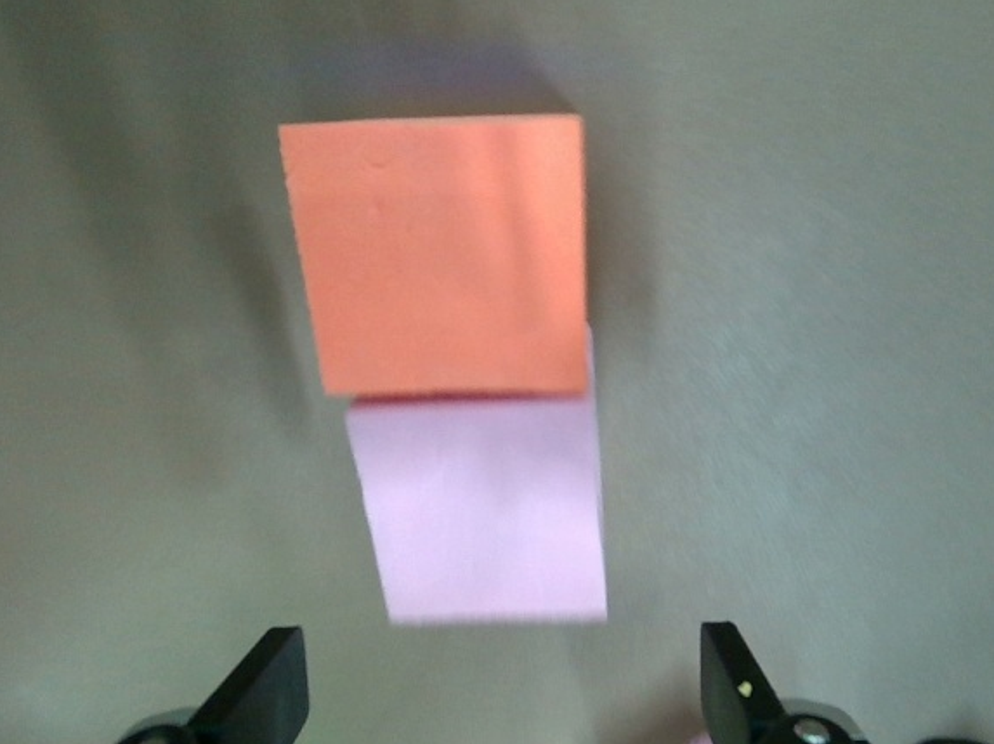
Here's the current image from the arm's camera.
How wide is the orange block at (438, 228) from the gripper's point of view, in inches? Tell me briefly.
The orange block at (438, 228) is roughly 2.4 inches across.
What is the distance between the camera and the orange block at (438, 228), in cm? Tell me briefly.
From the lens, the orange block at (438, 228) is about 14.4 centimetres away.
